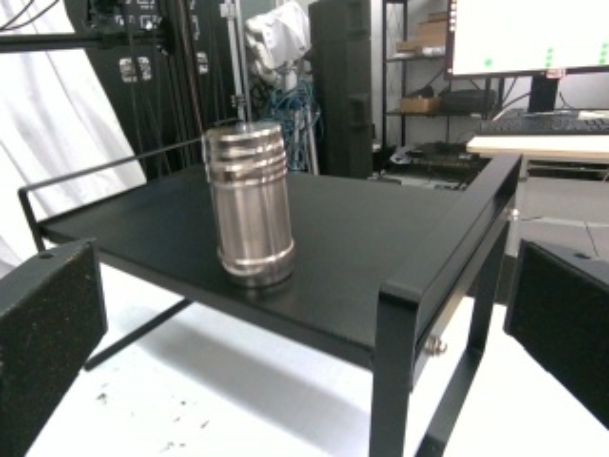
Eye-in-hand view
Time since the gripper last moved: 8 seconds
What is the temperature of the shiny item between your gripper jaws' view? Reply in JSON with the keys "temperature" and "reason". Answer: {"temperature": null, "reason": "I can't tell how warm or cold it is from a photo."}
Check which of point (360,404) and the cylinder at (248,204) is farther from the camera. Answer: Seen from the camera, of point (360,404) and the cylinder at (248,204) the further one is point (360,404).
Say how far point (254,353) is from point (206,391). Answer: As the crow flies, point (254,353) to point (206,391) is 6.0 centimeters.
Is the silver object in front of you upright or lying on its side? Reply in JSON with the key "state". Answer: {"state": "upright"}
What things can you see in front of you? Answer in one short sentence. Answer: I can see a silver metal cylinder on a black rack, with a monitor, a keyboard, cables and shelving behind.
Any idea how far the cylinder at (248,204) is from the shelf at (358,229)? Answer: The segment joining the cylinder at (248,204) and the shelf at (358,229) has a length of 10.1 centimeters.
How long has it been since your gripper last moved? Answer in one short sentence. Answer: My gripper last moved 8 seconds ago.
